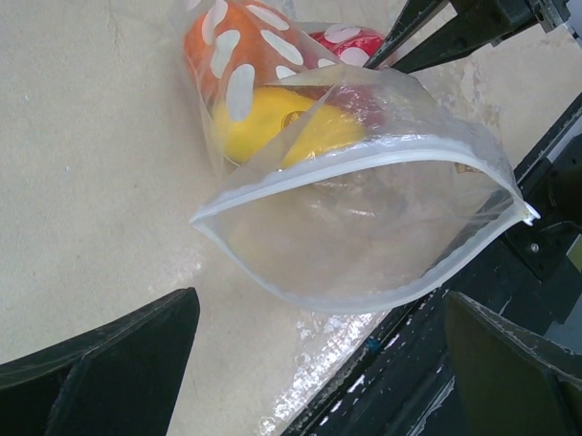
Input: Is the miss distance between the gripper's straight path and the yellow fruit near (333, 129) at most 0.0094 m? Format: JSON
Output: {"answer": false}
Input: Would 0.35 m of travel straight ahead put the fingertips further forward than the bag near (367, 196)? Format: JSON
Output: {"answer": true}
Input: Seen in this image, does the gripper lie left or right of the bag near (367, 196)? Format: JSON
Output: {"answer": "left"}
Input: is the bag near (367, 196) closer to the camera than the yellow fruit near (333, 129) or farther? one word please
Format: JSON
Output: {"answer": "farther"}
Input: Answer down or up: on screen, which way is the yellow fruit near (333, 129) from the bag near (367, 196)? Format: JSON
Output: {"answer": "up"}
